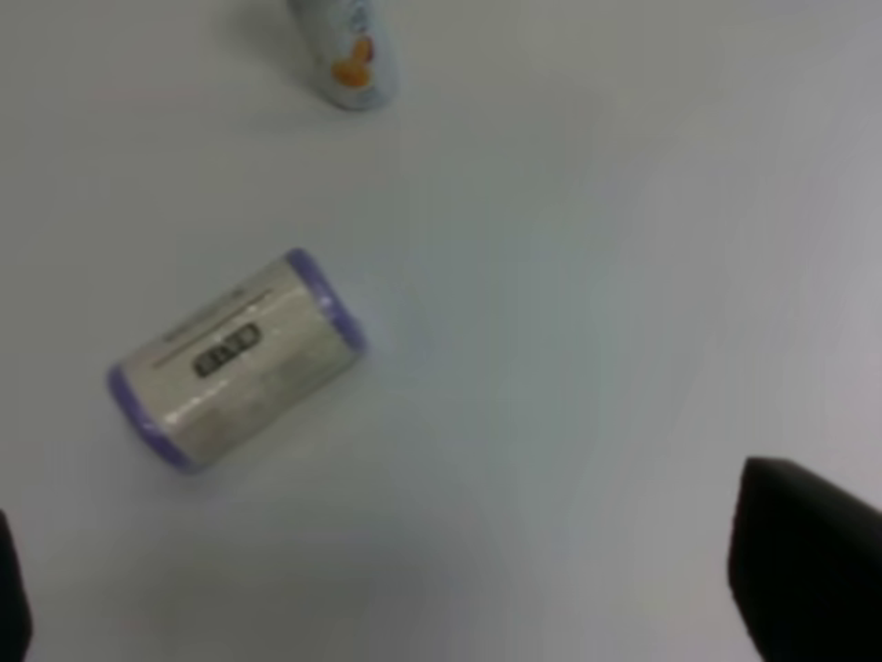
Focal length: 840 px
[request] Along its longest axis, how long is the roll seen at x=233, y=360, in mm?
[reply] 114 mm.
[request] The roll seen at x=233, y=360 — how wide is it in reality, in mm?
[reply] 66 mm or so.
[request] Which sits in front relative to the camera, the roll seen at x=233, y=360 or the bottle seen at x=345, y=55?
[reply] The roll, by the look of it.
